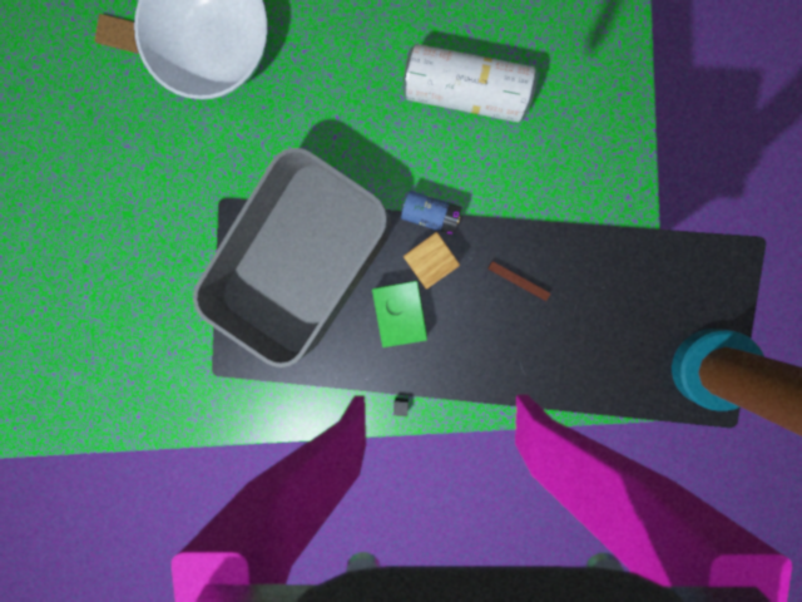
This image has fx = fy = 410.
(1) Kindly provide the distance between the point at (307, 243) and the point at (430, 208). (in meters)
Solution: 0.152
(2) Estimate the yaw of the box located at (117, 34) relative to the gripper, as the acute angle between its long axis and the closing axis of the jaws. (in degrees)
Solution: 16
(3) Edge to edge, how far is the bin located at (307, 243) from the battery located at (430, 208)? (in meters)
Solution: 0.013
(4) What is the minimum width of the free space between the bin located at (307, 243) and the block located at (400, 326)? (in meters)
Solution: 0.020
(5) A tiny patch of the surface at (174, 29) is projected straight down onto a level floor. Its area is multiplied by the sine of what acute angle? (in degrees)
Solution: 50
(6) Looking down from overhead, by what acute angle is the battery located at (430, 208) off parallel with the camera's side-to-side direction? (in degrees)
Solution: 18
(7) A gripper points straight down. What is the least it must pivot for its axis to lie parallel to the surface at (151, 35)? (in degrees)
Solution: 30
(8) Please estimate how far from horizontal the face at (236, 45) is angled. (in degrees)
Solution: 0
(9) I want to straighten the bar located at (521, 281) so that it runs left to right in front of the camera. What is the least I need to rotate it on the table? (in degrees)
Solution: 29
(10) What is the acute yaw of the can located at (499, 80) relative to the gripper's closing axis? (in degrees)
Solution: 13
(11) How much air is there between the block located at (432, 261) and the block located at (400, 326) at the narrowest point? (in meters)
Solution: 0.004
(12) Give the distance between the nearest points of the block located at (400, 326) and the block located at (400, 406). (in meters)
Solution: 0.068
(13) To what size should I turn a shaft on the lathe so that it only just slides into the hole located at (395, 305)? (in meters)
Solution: 0.022
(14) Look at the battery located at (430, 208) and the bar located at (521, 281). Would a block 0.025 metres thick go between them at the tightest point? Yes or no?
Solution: Yes
